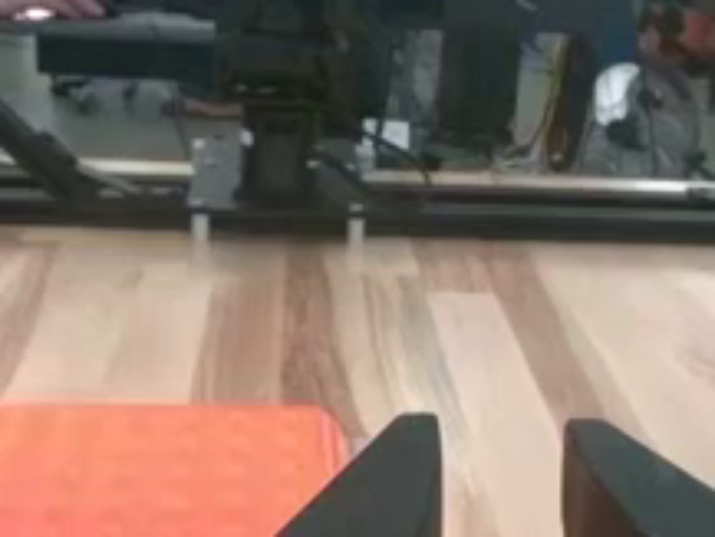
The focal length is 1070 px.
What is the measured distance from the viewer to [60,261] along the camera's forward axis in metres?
0.69

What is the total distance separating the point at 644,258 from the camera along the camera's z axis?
74.8 centimetres

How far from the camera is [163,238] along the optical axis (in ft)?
2.41

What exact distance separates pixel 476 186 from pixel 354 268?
0.572 feet

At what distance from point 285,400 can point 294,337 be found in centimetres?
7.7

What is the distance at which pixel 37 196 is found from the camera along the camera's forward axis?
0.76m

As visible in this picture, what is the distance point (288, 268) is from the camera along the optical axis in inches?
27.25

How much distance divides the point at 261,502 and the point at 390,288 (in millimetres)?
351

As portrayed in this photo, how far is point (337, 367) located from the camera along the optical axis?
1.838 ft

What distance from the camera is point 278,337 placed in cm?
59.3

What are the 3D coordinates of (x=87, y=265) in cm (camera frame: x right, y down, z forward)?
(-16.9, -0.2, 68.2)

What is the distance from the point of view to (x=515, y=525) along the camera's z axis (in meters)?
0.43

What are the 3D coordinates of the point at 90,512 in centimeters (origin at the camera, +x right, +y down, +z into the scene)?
(-7.8, 7.2, 31.8)

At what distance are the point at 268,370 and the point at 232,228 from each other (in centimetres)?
22.2

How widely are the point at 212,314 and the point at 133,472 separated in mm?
282

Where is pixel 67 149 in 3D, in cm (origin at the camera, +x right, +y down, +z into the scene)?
(-20.2, -8.3, 75.6)

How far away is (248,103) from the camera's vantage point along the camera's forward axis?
0.74 metres

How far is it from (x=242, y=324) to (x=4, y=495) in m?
0.29
